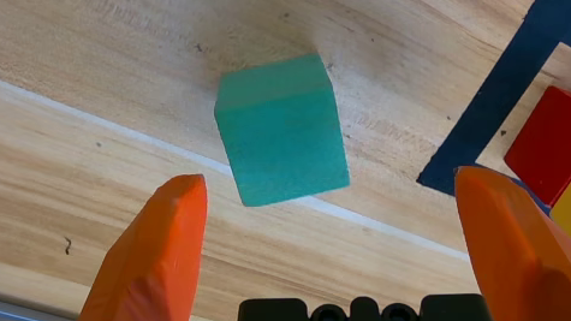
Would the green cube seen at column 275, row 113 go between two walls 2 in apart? yes
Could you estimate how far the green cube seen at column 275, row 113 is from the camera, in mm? 157 mm
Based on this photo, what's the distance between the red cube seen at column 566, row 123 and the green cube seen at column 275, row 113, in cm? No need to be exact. 12 cm
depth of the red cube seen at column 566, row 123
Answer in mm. 190 mm
